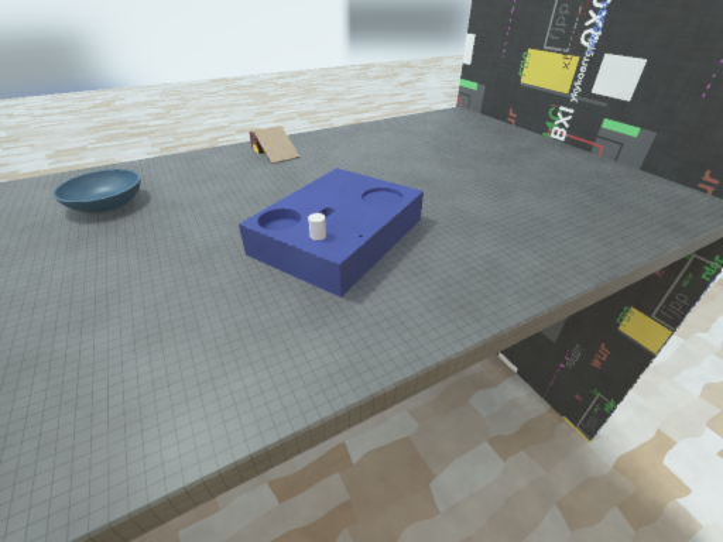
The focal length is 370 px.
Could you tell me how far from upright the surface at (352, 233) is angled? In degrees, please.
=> 90 deg.
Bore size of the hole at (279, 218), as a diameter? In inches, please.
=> 1.9 inches.
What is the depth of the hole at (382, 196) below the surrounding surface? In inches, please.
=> 0.2 inches.
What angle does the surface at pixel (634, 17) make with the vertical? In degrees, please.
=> 0 deg.
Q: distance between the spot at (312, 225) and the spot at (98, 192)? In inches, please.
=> 15.1 inches.
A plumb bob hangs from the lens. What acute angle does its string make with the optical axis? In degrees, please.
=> 52 deg.
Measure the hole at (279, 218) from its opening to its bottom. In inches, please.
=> 0.5 inches.
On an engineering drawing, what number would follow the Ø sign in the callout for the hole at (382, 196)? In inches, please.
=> 2.0 inches.
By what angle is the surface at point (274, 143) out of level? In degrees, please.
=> 28 deg.
